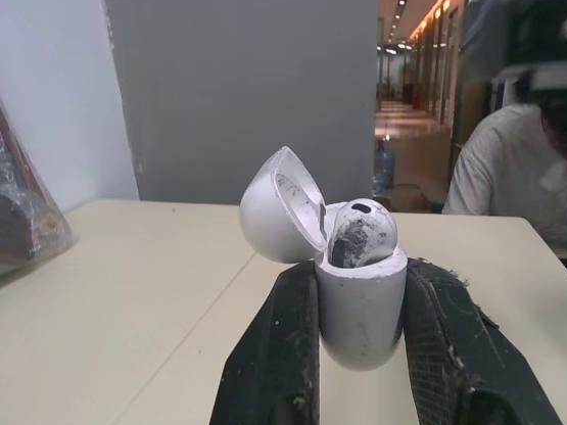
How wide is the white earbud where the fingers would close on it? Tell me briefly.
Answer: 1.4 centimetres, roughly.
From where this photo was taken, how far away is the lid? Tell me briefly.
Answer: Looks like 8.5 centimetres.
